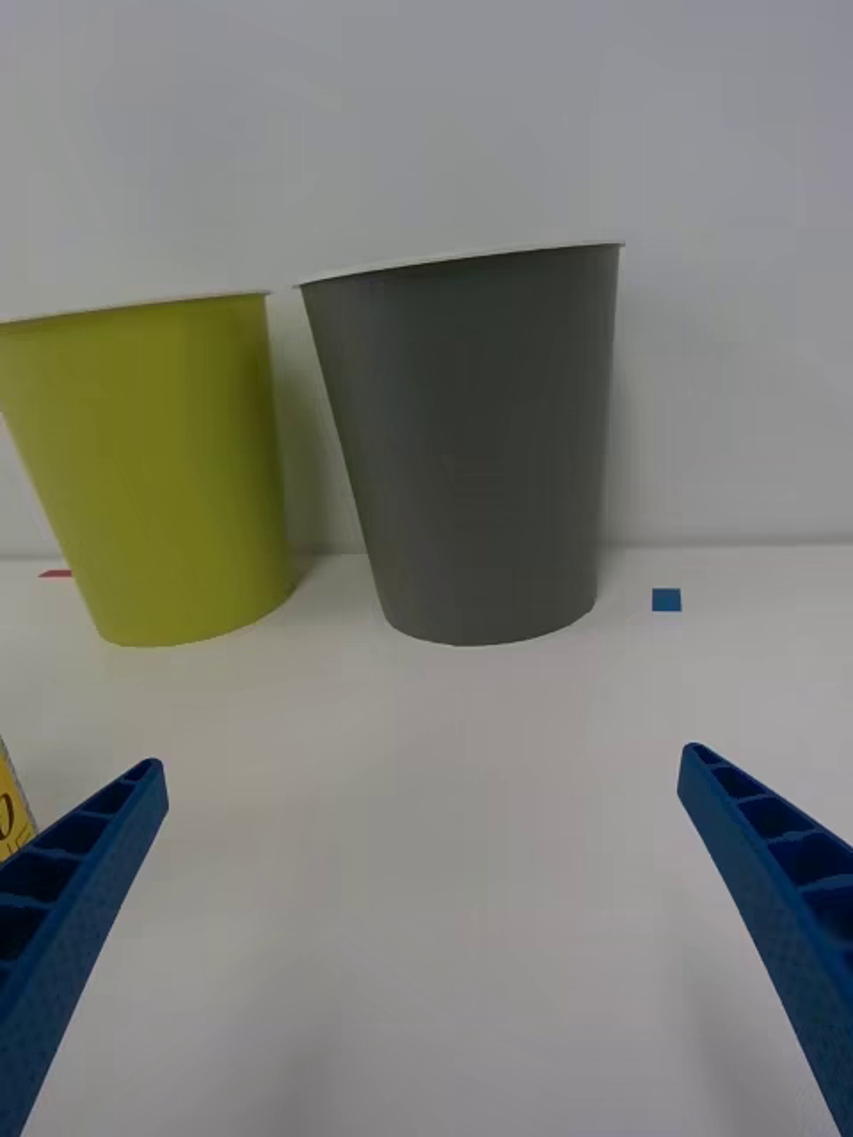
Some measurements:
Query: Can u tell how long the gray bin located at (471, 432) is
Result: roughly 9.0 inches
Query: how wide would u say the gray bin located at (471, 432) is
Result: roughly 6.4 inches
